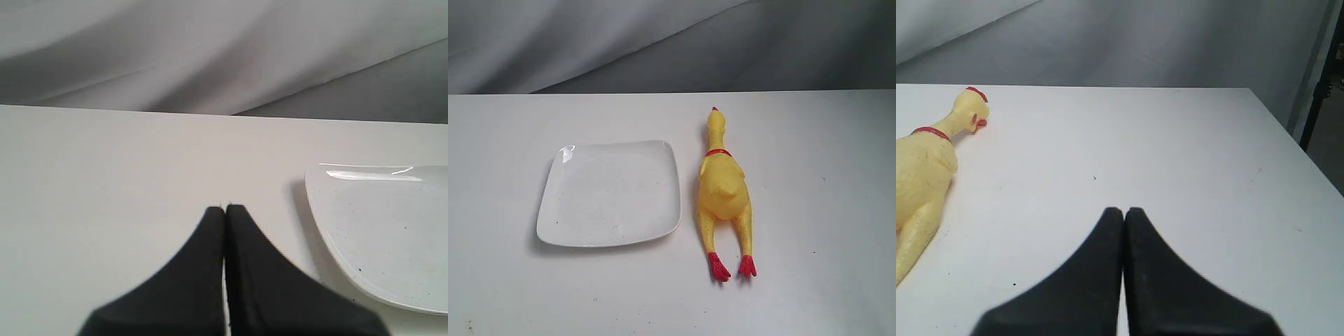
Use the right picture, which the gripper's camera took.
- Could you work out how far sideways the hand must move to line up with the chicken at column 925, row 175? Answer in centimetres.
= 19.5 to the left
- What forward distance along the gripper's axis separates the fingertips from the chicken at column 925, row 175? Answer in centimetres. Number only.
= 22.4
